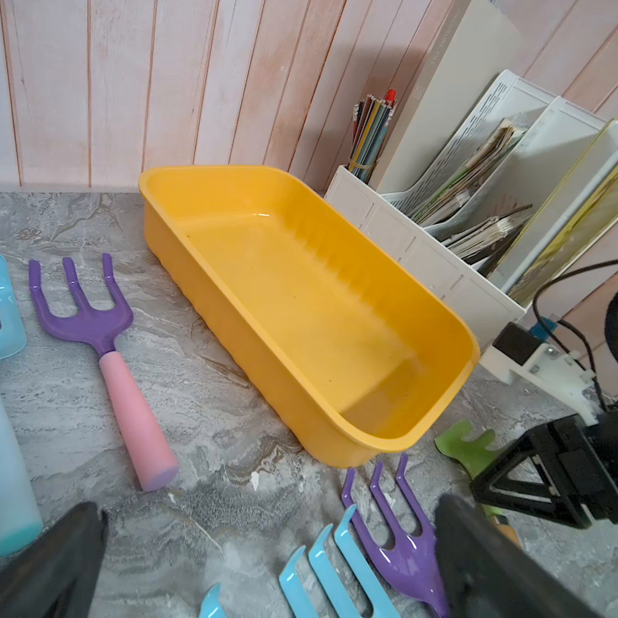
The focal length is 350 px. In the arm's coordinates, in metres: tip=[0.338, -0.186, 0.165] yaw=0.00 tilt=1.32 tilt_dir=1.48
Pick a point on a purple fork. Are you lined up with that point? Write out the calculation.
Purple fork: pixel (405, 565)
Where the gripper would land if it went straight down: below the image
Error right in the image ≈ 0.158 m
Error up in the image ≈ 0.037 m
Image right, in the arm's axes = (cos(yaw), sin(yaw)) = (cos(0.00), sin(0.00)) = (1.000, 0.000)
Image up, in the arm's axes = (-sin(yaw), cos(yaw)) = (0.000, 1.000)
Move = error right * image right + error up * image up = 0.158 * (1.000, 0.000) + 0.037 * (0.000, 1.000) = (0.158, 0.037) m
Goal = tip + move = (0.338, -0.186) + (0.158, 0.037) = (0.496, -0.149) m
Distance to move = sqrt(0.158^2 + 0.037^2) = 0.162 m
Lined up (within 0.02 m)? 0.162 >= 0.02, so no
